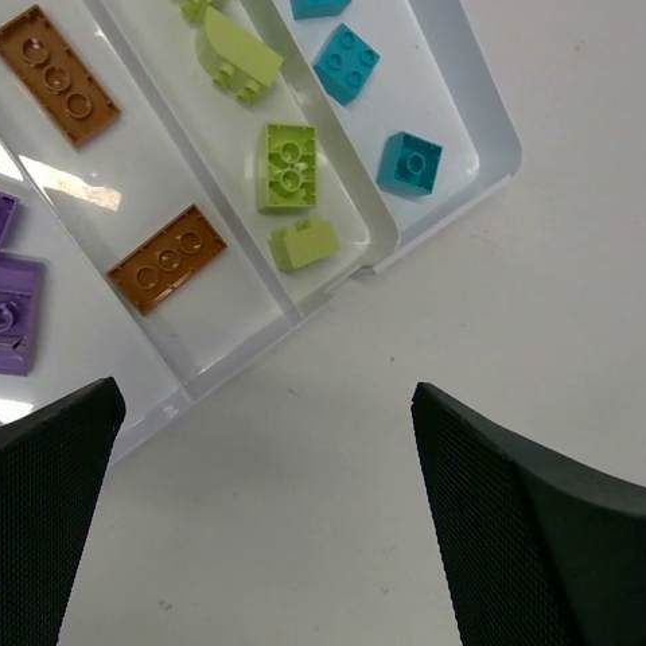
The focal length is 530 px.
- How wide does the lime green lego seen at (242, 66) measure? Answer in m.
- I'd estimate 0.032 m.
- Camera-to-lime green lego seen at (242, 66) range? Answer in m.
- Around 0.283 m.
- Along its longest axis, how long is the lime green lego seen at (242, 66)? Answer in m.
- Roughly 0.047 m at its longest.
